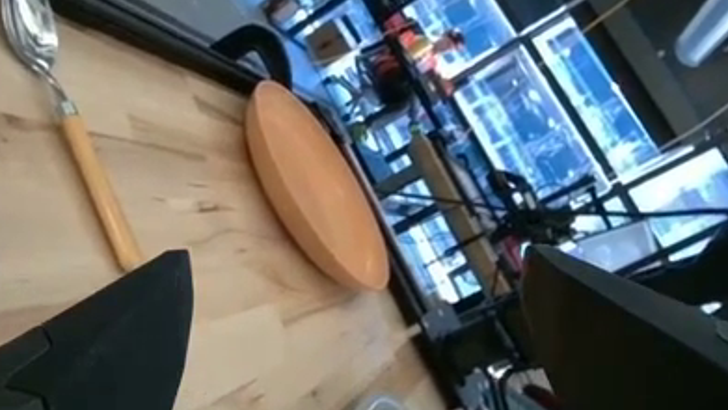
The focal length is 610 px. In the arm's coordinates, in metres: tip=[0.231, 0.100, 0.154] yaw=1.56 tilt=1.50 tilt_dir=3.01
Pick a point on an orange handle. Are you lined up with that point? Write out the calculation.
Orange handle: at (103, 198)
Where the gripper would land if lowered vertically: below the picture
Error right in the picture ~ 0.020 m
Error up in the picture ~ 0.202 m
Picture right, in the arm's axes = (cos(yaw), sin(yaw)) = (cos(1.56), sin(1.56)) = (0.011, 1.000)
Picture up, in the arm's axes = (-sin(yaw), cos(yaw)) = (-1.000, 0.011)
Move = error right * picture right + error up * picture up = 0.020 * (0.011, 1.000) + 0.202 * (-1.000, 0.011) = (-0.202, 0.022) m
Goal = tip + move = (0.231, 0.100) + (-0.202, 0.022) = (0.029, 0.122) m
Distance to move = sqrt((-0.202)**2 + 0.022**2) = 0.203 m
Lined up (within 0.02 m)? 0.203 >= 0.02, so no
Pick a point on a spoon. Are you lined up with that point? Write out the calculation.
Spoon: at (28, 21)
Where the gripper would land if lowered vertically: below the picture
Error right in the picture ~ -0.077 m
Error up in the picture ~ 0.254 m
Picture right, in the arm's axes = (cos(yaw), sin(yaw)) = (cos(1.56), sin(1.56)) = (0.011, 1.000)
Picture up, in the arm's axes = (-sin(yaw), cos(yaw)) = (-1.000, 0.011)
Move = error right * picture right + error up * picture up = -0.077 * (0.011, 1.000) + 0.254 * (-1.000, 0.011) = (-0.255, -0.074) m
Goal = tip + move = (0.231, 0.100) + (-0.255, -0.074) = (-0.024, 0.026) m
Distance to move = sqrt((-0.255)**2 + (-0.074)**2) = 0.266 m
Lined up (within 0.02 m)? 0.266 >= 0.02, so no
